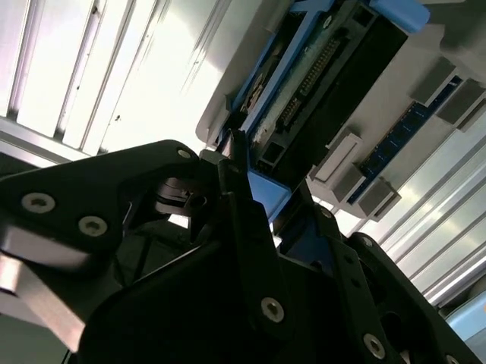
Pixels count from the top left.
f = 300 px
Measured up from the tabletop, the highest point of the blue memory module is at 29 mm.
